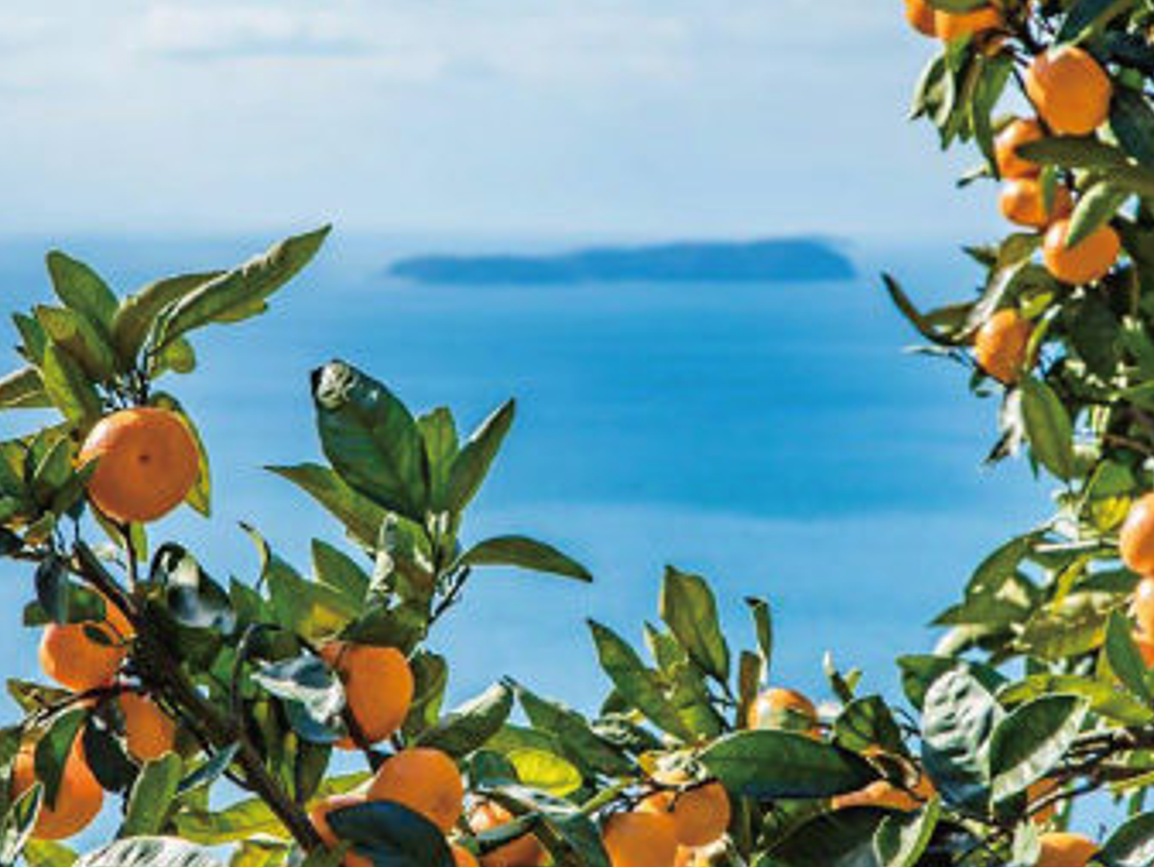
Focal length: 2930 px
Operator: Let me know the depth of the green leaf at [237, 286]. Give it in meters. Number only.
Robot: 1.54
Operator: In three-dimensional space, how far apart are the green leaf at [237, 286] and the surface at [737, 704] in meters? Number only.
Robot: 0.45
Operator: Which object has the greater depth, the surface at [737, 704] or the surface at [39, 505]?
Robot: surface at [737, 704]
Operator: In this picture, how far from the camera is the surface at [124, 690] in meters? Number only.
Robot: 1.56
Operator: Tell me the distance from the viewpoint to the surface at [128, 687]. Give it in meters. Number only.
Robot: 1.56
